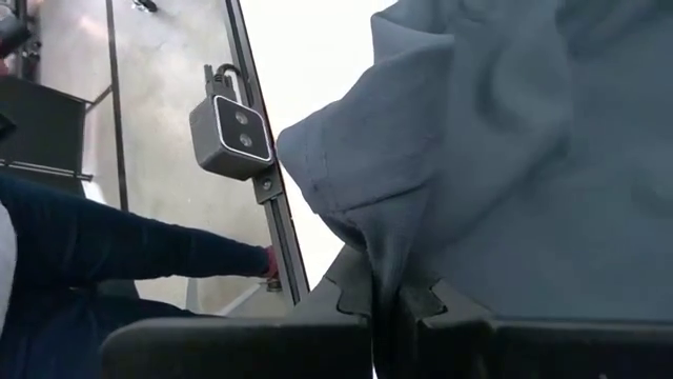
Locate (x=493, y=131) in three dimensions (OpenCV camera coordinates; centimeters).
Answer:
(7.7, -3.0, 16.9)

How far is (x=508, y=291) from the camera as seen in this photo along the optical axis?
0.523ft

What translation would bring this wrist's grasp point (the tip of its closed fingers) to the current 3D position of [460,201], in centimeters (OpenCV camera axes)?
(4.8, -1.4, 5.6)

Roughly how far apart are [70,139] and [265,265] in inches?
72.83

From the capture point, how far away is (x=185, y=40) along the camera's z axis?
1786 mm

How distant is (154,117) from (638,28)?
2.027 metres

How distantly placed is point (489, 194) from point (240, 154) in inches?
5.80

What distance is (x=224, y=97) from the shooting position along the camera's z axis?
227 mm

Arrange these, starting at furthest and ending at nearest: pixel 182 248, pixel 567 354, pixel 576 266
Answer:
1. pixel 182 248
2. pixel 576 266
3. pixel 567 354

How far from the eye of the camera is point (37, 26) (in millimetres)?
2985

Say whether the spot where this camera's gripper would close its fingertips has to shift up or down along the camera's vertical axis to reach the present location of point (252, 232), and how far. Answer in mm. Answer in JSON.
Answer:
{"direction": "down", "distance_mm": 137}

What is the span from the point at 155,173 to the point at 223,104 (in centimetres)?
172.2

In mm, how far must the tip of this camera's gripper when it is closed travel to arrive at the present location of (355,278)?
37

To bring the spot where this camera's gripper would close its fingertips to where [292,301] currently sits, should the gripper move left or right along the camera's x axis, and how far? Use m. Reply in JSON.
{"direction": "left", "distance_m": 0.040}

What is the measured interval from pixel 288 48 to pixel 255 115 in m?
0.065

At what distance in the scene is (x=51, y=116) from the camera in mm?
2025

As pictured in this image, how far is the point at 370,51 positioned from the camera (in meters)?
0.229

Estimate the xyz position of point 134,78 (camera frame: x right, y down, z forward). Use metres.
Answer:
(-1.202, -0.664, 1.989)

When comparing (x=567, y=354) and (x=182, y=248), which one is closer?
(x=567, y=354)

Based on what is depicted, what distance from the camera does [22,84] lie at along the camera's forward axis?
195.8cm

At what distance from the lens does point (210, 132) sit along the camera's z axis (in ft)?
0.700

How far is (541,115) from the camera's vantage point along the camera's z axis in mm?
163

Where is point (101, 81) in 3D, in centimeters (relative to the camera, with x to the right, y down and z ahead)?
(-154.0, -71.3, 219.5)

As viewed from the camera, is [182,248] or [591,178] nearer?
[591,178]

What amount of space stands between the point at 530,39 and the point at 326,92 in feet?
0.417

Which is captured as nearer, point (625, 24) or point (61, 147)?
point (625, 24)

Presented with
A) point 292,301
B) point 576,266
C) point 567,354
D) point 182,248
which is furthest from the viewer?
point 182,248
